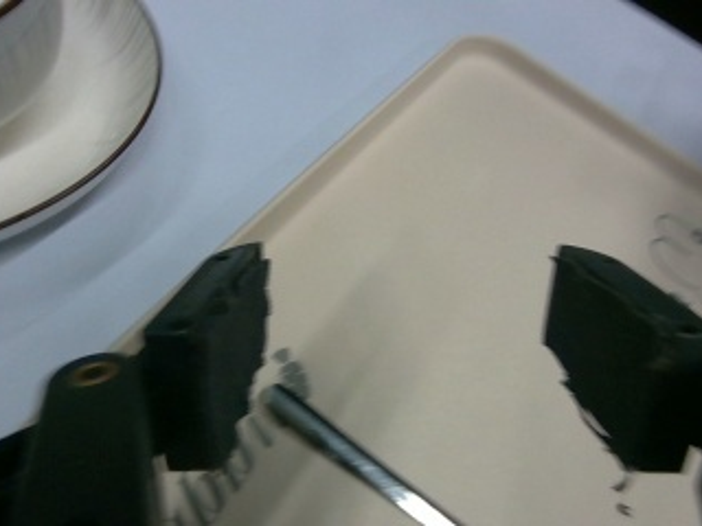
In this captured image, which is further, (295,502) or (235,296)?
(295,502)

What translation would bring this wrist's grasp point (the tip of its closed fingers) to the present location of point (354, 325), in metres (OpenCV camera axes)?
(-0.011, 0.017, 0.072)

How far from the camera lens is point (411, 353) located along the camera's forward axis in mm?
185

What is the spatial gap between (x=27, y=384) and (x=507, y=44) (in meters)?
0.309

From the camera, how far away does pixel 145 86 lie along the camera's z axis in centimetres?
18.5

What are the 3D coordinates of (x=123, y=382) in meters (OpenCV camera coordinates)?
(-0.031, 0.017, 0.067)

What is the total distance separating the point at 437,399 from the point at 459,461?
2.3 centimetres

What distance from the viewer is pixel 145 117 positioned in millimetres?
176

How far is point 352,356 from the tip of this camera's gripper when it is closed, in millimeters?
72

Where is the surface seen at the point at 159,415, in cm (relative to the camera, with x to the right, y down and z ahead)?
(-2.9, 2.3, 7.1)

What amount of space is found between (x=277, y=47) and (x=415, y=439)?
0.704ft

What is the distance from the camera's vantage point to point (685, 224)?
273 mm

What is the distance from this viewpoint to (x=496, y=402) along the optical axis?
18.4cm

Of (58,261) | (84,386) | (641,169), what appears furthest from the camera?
(641,169)

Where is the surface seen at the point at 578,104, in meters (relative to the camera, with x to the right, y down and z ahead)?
(0.145, -0.101, 0.298)

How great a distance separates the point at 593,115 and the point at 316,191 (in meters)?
0.199

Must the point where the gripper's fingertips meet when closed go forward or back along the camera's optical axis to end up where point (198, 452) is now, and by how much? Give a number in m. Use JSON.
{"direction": "back", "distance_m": 0.041}

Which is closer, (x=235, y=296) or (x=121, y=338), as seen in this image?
(x=235, y=296)

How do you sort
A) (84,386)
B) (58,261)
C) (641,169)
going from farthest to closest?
(641,169) → (58,261) → (84,386)

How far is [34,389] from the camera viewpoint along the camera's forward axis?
0.150 m

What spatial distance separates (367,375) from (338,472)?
1.38 inches

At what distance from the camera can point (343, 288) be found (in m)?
0.192

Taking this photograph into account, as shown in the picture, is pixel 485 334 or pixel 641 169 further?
pixel 641 169

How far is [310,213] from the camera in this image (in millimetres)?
206

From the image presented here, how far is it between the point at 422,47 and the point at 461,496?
257 mm

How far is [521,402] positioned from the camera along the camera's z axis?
187 mm

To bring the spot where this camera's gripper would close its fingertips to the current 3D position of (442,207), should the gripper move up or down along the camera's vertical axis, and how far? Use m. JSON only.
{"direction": "up", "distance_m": 0.035}
